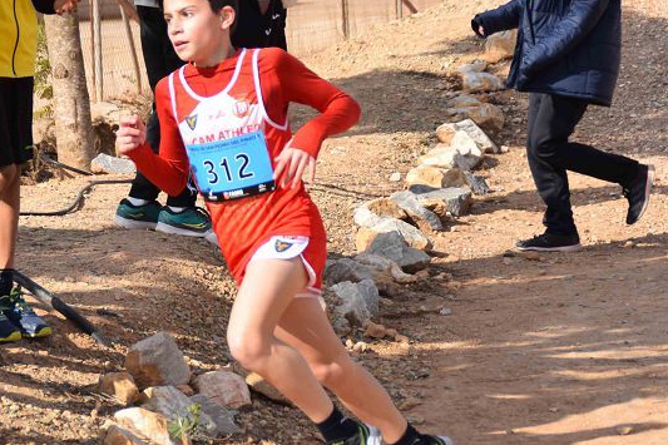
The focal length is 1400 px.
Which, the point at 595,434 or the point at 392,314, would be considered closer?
the point at 595,434

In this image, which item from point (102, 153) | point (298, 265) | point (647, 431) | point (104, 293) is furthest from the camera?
point (102, 153)

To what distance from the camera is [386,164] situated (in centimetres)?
1000

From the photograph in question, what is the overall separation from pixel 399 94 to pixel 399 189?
263 centimetres

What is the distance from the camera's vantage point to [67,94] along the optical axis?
938cm

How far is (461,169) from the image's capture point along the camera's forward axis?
9.61 meters

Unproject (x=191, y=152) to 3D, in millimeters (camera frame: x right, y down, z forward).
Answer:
(-441, -217, 4318)

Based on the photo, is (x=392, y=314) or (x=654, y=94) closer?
(x=392, y=314)

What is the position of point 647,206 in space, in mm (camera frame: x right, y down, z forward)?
(1917, -99, 8810)

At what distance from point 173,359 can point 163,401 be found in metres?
0.33

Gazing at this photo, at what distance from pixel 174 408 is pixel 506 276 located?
9.57ft

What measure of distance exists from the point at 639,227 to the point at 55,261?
355 centimetres

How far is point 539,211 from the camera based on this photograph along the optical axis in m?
8.92

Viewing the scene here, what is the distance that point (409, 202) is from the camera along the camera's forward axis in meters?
8.60

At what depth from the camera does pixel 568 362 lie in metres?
6.07

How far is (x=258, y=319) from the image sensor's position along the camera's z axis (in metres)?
4.04

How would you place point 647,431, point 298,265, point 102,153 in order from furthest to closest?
point 102,153 > point 647,431 > point 298,265

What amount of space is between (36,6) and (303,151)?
2.09 meters

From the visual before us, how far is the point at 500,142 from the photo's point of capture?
10.8 metres

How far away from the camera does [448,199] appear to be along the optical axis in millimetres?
8788

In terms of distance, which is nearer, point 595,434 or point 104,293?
point 595,434

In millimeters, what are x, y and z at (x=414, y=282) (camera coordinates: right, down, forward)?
(423, 320, 7503)

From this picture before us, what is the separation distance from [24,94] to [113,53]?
1175cm
